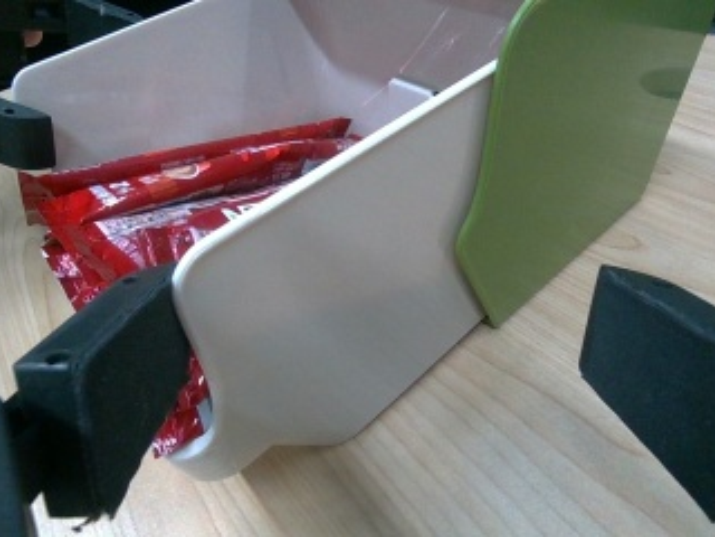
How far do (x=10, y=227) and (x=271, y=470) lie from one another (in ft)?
0.81

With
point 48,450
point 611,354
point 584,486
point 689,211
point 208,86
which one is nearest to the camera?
point 48,450

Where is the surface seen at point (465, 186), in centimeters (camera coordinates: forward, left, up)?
(13.6, -3.0, 2.3)

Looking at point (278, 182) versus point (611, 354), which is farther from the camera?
point (278, 182)

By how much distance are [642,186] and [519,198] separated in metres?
0.12

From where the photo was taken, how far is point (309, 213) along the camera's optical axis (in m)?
0.09

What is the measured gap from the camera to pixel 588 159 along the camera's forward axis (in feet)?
0.59

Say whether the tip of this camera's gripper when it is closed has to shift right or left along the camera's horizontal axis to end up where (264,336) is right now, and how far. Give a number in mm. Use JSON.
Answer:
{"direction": "left", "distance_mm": 23}

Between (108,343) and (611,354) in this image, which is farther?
(611,354)

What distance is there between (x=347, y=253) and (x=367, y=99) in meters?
0.14

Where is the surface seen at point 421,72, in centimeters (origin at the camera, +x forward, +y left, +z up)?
(19.4, -2.5, 7.8)

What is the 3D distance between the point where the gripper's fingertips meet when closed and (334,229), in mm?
25

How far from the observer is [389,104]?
0.20m

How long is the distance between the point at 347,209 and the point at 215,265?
0.092ft

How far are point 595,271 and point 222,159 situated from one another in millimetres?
171

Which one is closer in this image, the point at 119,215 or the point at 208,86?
the point at 119,215

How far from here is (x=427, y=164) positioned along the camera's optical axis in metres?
0.10

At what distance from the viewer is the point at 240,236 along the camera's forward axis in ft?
0.27

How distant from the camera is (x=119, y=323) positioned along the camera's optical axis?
66 mm

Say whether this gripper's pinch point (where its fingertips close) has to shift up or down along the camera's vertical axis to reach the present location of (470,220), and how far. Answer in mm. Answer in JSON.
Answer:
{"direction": "up", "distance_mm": 20}

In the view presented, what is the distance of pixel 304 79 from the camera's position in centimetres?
22.8

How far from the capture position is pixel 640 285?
0.277 ft

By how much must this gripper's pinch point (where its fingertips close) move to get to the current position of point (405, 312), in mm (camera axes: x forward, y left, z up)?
(32, -10, -6)

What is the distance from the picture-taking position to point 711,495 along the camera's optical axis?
7.0 cm

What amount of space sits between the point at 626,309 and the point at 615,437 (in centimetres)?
10.6

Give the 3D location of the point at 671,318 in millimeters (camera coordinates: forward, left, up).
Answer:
(76, -48, -8)

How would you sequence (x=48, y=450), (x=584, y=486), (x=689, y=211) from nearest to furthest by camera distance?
(x=48, y=450) < (x=584, y=486) < (x=689, y=211)
